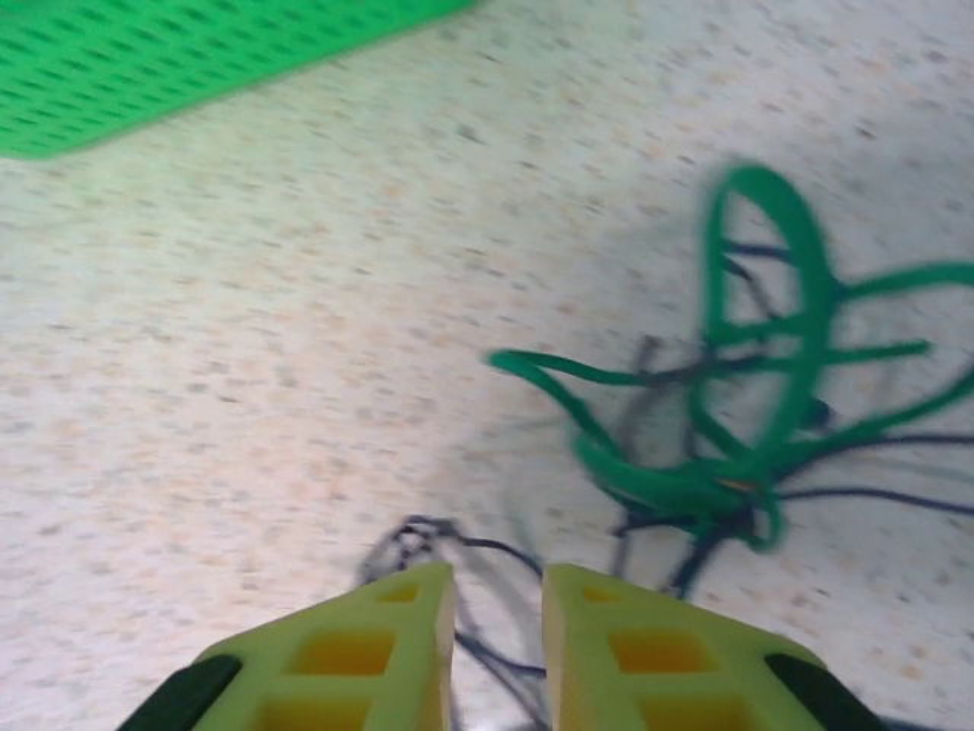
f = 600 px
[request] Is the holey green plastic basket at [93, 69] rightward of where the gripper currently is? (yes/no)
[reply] no
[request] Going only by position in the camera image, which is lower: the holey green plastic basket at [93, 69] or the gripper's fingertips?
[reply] the gripper's fingertips
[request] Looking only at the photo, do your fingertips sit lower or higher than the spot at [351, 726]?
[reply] higher
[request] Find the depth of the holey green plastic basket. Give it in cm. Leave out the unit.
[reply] 15.2
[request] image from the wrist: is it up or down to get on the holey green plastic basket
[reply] up
